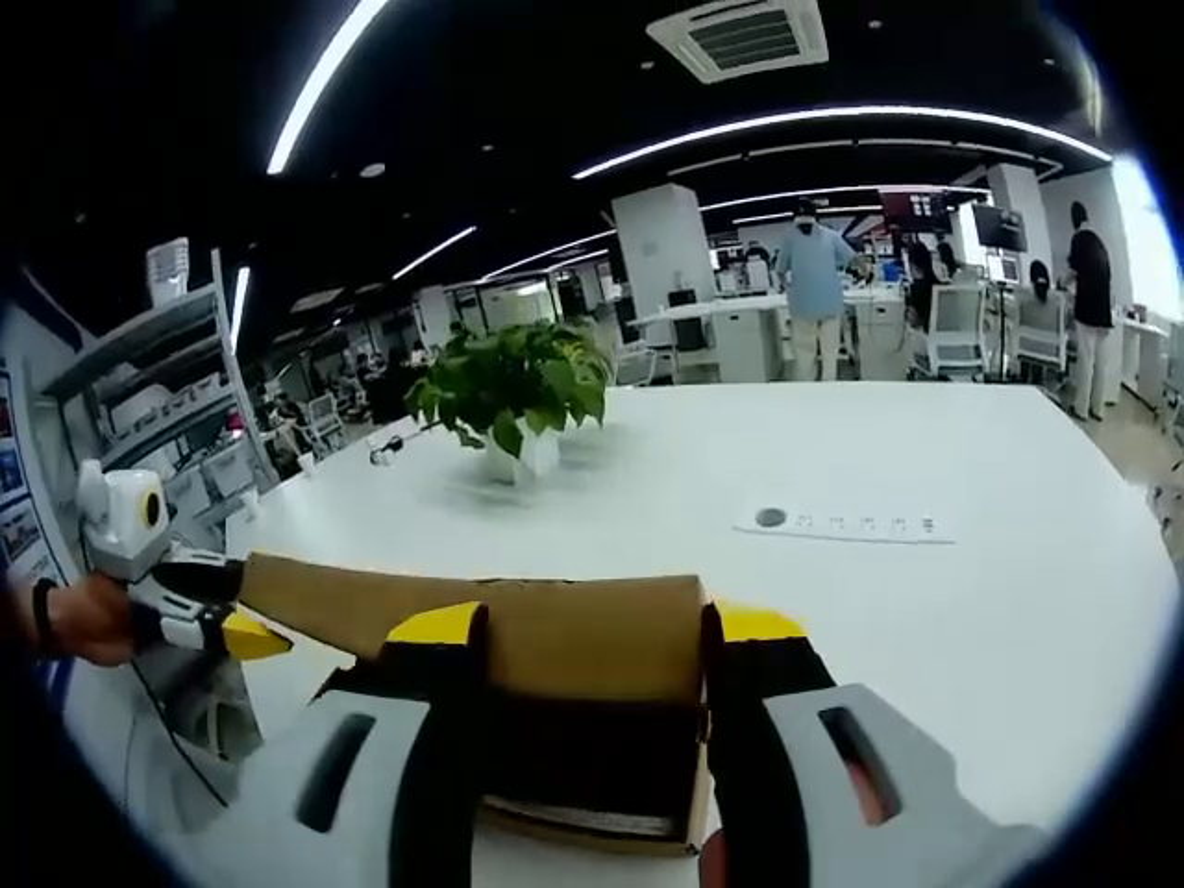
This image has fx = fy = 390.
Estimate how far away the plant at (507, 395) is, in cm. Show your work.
Physical size ≈ 20.3 cm
Endpoints: (501, 330), (514, 455)
Size in the image = √((514 - 501)² + (455 - 330)²) = 126 px
Depth = focal length · physical size / size in the image = 390 · 20.3 / 126 = 62.8 cm
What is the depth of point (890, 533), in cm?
34.3
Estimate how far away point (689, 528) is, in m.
0.48
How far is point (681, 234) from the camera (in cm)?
483.4
